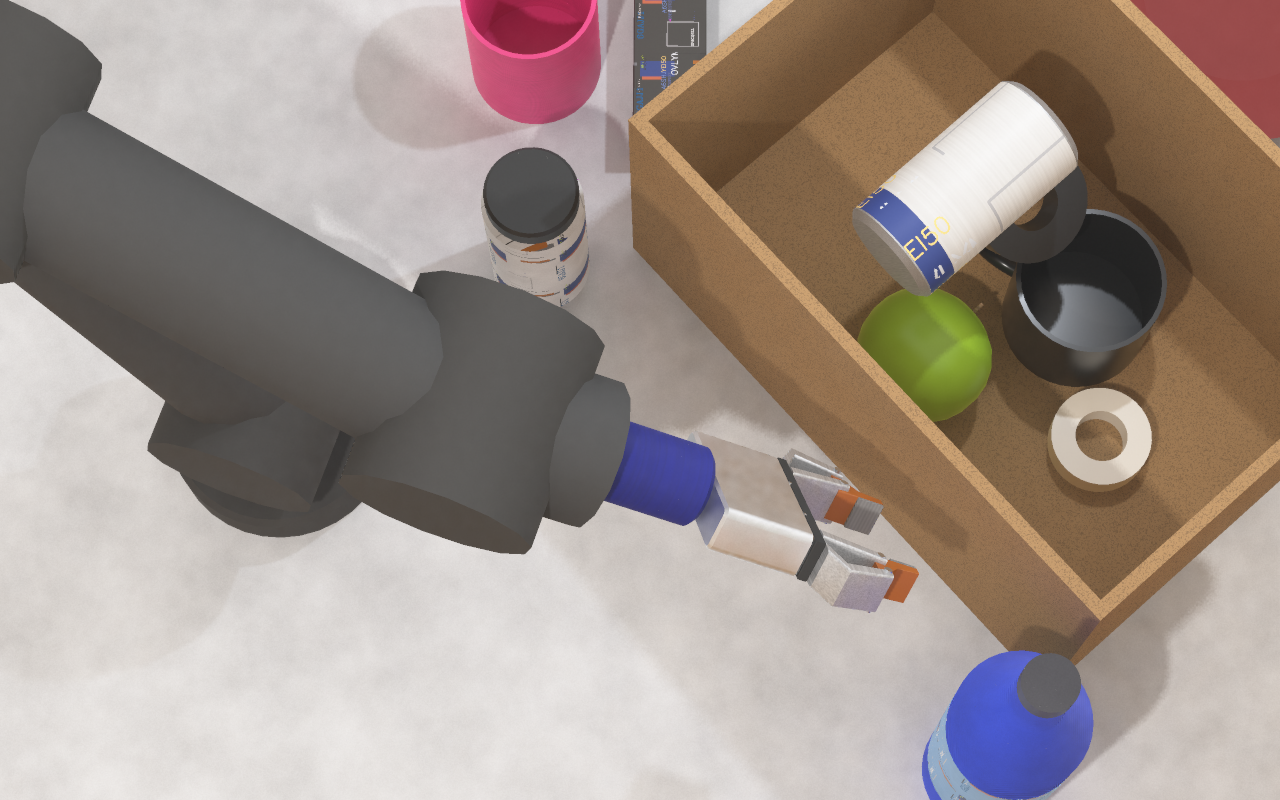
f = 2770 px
What's the distance between the mug at column 1084, row 302 and the bottle at column 1010, row 730?
(A) 0.20 m
(B) 1.42 m
(C) 0.74 m
(D) 0.39 m
D
Tell me which of the bottle at column 1010, row 730 and the mug at column 1084, row 302 sits nearer to the lens.
(A) the bottle
(B) the mug
A
What's the camera's distance to the can at column 965, row 188?
(A) 0.92 m
(B) 1.56 m
(C) 0.54 m
B
From where the camera stands, is the spot at column 397, row 459 or the spot at column 899, row 203 closer?
(A) the spot at column 899, row 203
(B) the spot at column 397, row 459
B
What is the Euclidean distance between the can at column 965, row 188 and the spot at column 1184, row 38?
(A) 0.66 m
(B) 0.31 m
B
Tell me the distance between the camera and the spot at column 777, row 399.
(A) 0.82 m
(B) 1.73 m
B
How much is the distance from the spot at column 899, row 203 to the spot at column 90, row 410?
(A) 0.32 m
(B) 0.90 m
(C) 0.53 m
C
At what distance from the camera does the spot at column 849, row 286 appear?
(A) 0.81 m
(B) 1.75 m
B
